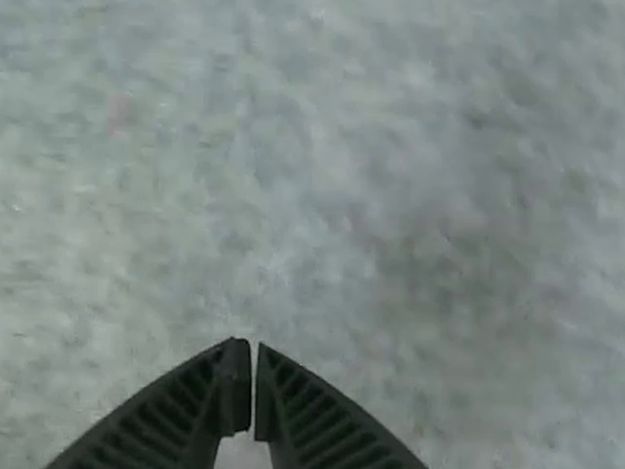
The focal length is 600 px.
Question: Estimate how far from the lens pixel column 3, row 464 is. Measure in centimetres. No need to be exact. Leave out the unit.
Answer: 23

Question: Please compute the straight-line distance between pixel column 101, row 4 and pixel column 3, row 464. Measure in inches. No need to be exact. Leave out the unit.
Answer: 7

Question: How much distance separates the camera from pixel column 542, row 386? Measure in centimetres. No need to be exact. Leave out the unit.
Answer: 27

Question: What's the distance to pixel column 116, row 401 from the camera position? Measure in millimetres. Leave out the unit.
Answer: 233

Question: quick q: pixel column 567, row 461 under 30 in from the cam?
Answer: Yes.

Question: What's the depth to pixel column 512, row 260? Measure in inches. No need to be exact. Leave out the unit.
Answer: 10

